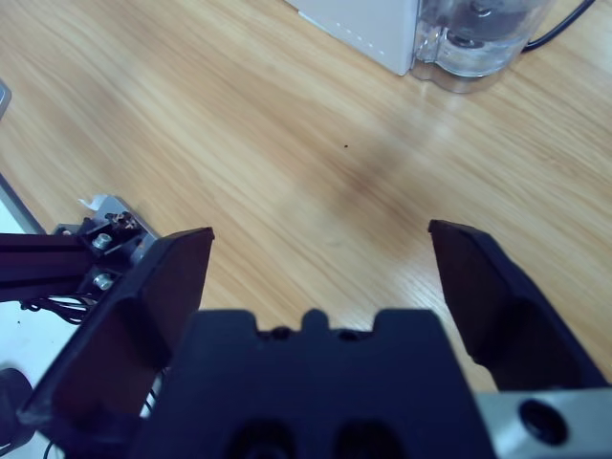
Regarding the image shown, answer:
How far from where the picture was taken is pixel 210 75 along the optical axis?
299mm

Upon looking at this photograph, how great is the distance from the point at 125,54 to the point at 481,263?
431 millimetres

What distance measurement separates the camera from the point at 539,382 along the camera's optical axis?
64 millimetres

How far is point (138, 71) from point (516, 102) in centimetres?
38.9

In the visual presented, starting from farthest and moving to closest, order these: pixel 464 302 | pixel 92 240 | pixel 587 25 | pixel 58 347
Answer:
pixel 58 347 > pixel 92 240 > pixel 587 25 > pixel 464 302

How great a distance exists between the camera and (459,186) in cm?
23.9

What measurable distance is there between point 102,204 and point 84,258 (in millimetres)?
80

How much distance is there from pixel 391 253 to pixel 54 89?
0.468 m

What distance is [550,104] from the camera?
0.223m

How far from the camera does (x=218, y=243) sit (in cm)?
29.4

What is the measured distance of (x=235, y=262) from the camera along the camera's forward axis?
0.289 meters

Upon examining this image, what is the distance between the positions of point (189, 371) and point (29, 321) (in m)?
0.477

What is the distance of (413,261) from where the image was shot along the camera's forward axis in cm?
24.7

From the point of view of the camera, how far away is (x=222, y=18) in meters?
0.297

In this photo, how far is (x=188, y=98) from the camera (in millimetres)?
306

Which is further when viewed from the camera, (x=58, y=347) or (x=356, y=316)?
(x=58, y=347)

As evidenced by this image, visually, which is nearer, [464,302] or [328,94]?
[464,302]

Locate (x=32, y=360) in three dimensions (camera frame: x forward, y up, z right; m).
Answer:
(0.360, -0.154, -0.369)

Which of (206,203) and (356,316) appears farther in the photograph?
(206,203)

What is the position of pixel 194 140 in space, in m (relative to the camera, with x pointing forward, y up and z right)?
(0.303, 0.110, -0.127)

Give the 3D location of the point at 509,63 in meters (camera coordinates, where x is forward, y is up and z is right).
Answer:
(0.213, 0.137, 0.149)

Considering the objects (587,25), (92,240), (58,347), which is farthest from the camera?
(58,347)

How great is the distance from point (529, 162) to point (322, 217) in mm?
175
